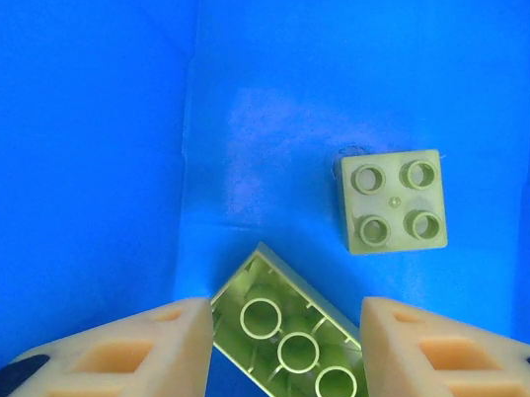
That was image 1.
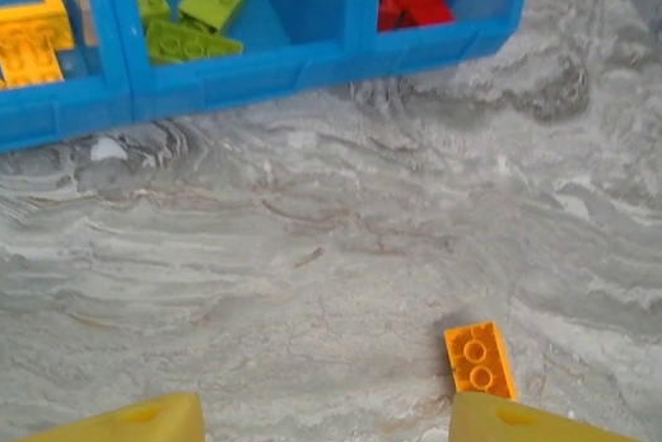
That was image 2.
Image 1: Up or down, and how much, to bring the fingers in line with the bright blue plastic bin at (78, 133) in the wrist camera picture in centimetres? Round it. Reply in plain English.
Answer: Offset is 5 centimeters up.
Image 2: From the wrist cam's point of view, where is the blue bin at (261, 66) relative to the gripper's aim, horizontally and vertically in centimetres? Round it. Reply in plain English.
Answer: The move is 4 centimeters to the left and 3 centimeters up.
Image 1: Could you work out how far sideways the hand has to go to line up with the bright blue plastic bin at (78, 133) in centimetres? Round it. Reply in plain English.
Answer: That's 4 centimeters to the left.
